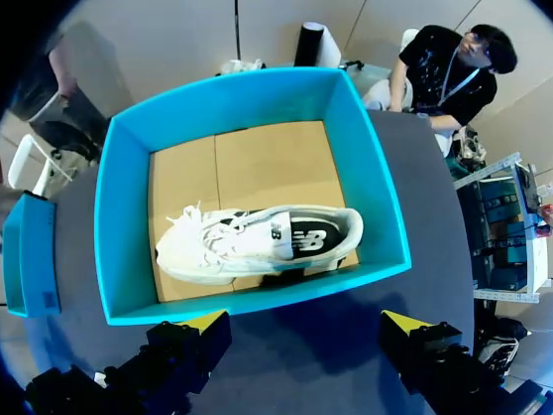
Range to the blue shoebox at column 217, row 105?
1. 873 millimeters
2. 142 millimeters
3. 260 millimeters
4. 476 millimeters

3

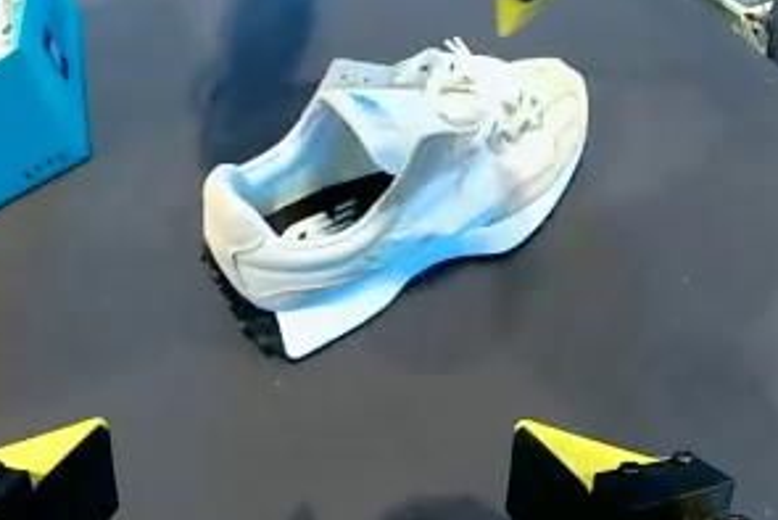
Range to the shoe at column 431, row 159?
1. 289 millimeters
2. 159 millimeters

1

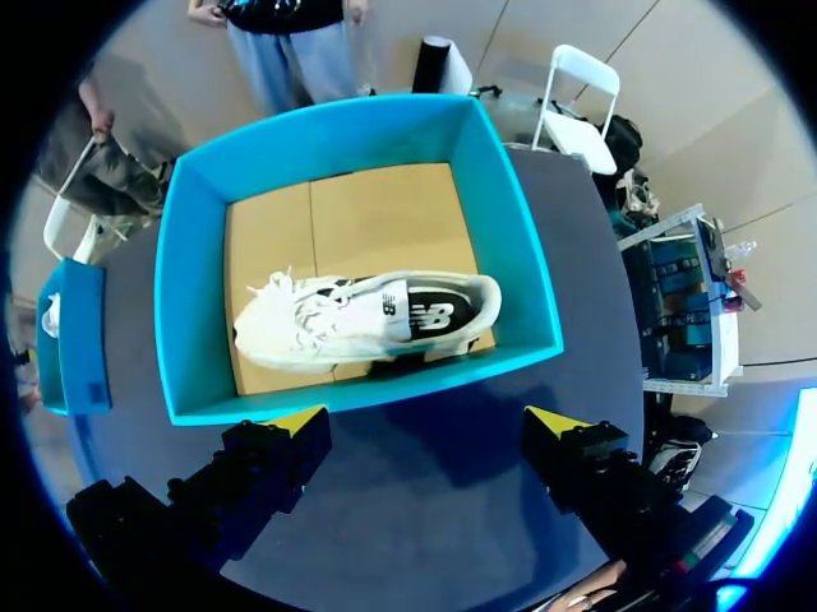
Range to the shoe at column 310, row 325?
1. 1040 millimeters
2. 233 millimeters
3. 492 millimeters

2

